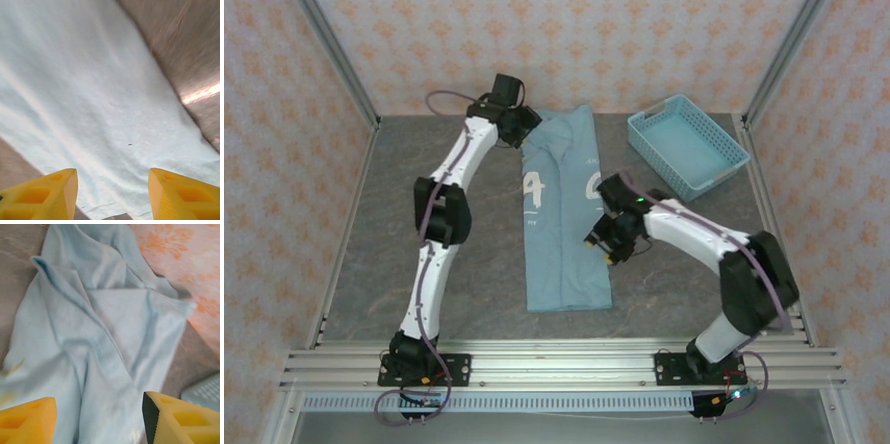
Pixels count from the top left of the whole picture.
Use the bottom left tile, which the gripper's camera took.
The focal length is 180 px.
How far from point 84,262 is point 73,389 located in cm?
13.4

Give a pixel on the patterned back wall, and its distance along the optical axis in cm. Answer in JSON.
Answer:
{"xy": [199, 270], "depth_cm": 22.9}

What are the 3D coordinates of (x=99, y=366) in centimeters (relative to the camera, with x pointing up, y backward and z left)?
(-3.7, -20.9, 1.3)

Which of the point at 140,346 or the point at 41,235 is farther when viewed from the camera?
the point at 140,346

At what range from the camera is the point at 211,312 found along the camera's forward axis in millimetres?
306

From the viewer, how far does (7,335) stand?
14.4 cm

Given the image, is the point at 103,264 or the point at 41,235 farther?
the point at 103,264

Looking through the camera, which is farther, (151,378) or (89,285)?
(151,378)

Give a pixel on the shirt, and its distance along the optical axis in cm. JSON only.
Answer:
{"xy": [119, 320], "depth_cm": 22.3}

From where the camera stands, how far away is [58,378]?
0.591 ft

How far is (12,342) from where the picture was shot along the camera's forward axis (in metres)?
0.148

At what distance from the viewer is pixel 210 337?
1.258 ft

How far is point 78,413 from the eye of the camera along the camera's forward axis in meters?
0.202

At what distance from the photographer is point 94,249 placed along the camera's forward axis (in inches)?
7.36

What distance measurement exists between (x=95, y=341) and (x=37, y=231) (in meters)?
0.118

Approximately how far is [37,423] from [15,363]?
3.98 inches

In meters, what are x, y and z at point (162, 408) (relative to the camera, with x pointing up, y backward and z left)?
(-0.030, -0.074, -0.021)

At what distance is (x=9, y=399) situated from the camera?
0.152m

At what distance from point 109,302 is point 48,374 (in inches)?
4.07
